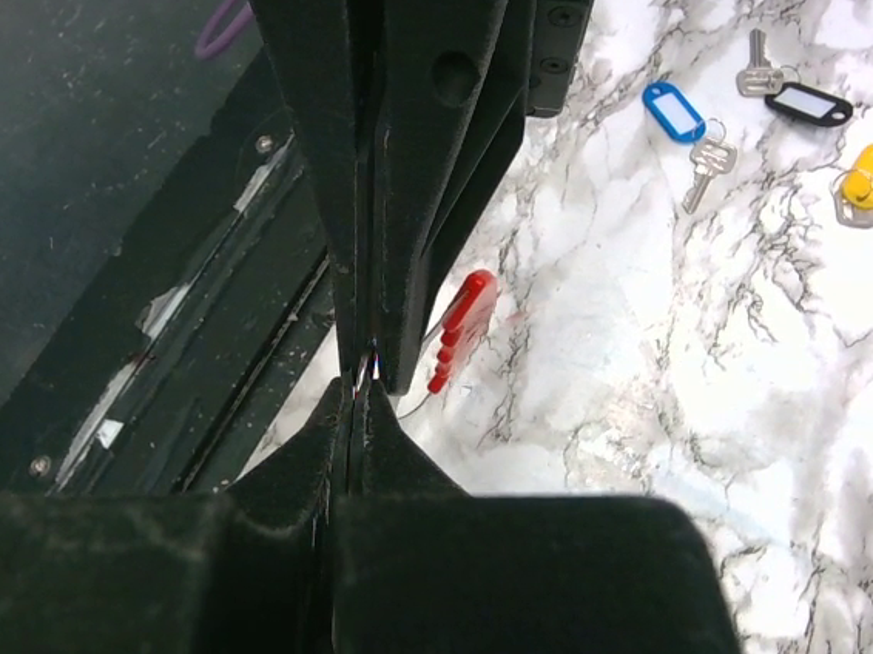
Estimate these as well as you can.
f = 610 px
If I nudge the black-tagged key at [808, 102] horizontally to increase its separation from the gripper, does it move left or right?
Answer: right
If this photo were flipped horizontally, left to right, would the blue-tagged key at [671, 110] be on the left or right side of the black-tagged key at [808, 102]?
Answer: right
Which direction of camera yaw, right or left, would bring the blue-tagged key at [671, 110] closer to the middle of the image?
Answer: right
